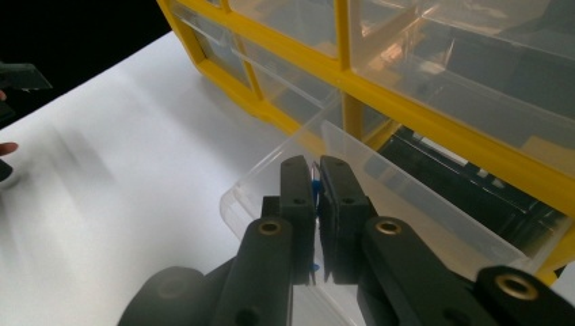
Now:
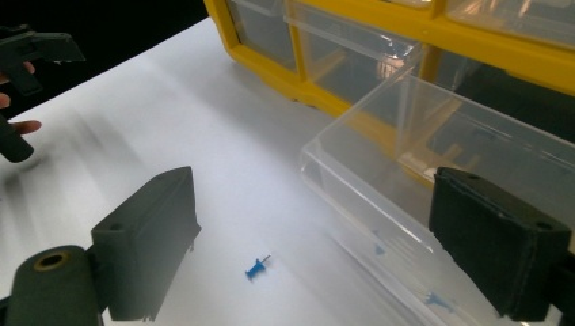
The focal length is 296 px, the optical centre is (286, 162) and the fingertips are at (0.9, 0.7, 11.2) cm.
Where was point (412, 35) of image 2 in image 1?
[331, 81]
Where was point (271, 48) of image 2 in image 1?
[231, 67]
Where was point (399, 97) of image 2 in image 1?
[322, 135]
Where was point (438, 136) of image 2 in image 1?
[368, 166]
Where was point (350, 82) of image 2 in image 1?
[297, 106]
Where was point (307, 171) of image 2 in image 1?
[225, 214]
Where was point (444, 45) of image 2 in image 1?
[353, 94]
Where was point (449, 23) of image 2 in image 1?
[354, 77]
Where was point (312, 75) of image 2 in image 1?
[268, 95]
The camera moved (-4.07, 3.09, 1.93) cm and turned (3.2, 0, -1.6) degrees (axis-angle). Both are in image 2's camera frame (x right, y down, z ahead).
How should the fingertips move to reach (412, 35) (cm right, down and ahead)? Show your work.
In image 1: (331, 81)
Lens distortion: small
Without the rotation = (331, 81) rotated by (-3.2, 0, 1.6) degrees = (332, 100)
Parallax in x = 332 - 412 = -80 px
Pixels from centre = 332 - 286 = 46 px
Depth = (focal length * move right - pixels from centre * move ahead) / parallax = (296 * (-4.07) - 46 * 1.93) / (-80) = (-1204.72 - 88.78) / (-80) = -1293.5 / (-80) = 16.2 cm
Right of the camera = (x - centre x) * depth / focal length = (412 - 286) * 16.2 / 296 = 6.9 cm
Down from the camera = (y - centre y) * depth / focal length = (35 - 162) * 16.2 / 296 = -7.0 cm
Offset = (right, down, depth) - fingertips = (6.9, -7.0, 16.2) - (0.9, 0.7, 11.2) = (6.0, -7.7, 5.0) cm
Between the fingers? no
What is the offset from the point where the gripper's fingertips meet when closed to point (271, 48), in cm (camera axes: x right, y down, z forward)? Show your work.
In image 1: (231, 67)
Lens distortion: small
Without the rotation = (231, 67) rotated by (-3.2, 0, 1.6) degrees = (234, 83)
Parallax in x = 234 - 271 = -37 px
Pixels from centre = 234 - 286 = -52 px
Depth = (focal length * move right - pixels from centre * move ahead) / parallax = (296 * (-4.07) - (-52) * 1.93) / (-37) = (-1204.72 - (-100.36)) / (-37) = -1104.36 / (-37) = 29.8 cm
Right of the camera = (x - centre x) * depth / focal length = (271 - 286) * 29.8 / 296 = -1.5 cm
Down from the camera = (y - centre y) * depth / focal length = (48 - 162) * 29.8 / 296 = -11.5 cm
Offset = (right, down, depth) - fingertips = (-1.5, -11.5, 29.8) - (0.9, 0.7, 11.2) = (-2.4, -12.2, 18.6) cm
Between the fingers? no
